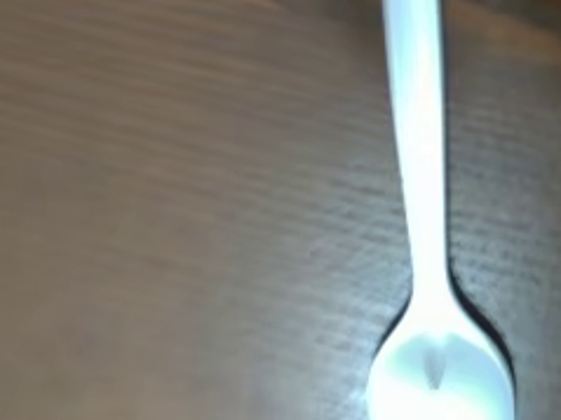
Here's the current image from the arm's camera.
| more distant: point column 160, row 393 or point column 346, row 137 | point column 160, row 393 |
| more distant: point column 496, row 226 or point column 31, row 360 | point column 31, row 360 |
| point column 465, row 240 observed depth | 7in |
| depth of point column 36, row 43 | 8in |
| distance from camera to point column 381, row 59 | 7in |
